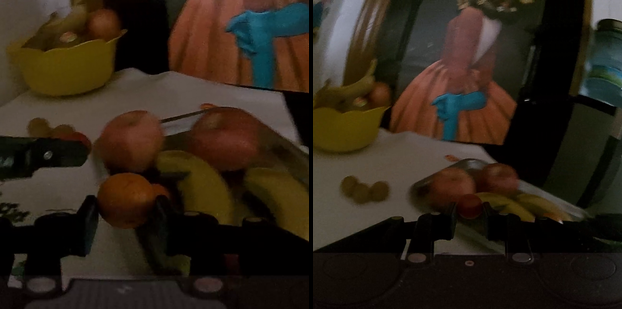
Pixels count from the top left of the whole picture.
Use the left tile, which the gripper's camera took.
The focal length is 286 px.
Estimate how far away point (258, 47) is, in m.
0.692
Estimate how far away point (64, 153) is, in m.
0.157
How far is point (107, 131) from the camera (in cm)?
28.3
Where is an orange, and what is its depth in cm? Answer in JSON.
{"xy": [127, 199], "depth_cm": 13.6}
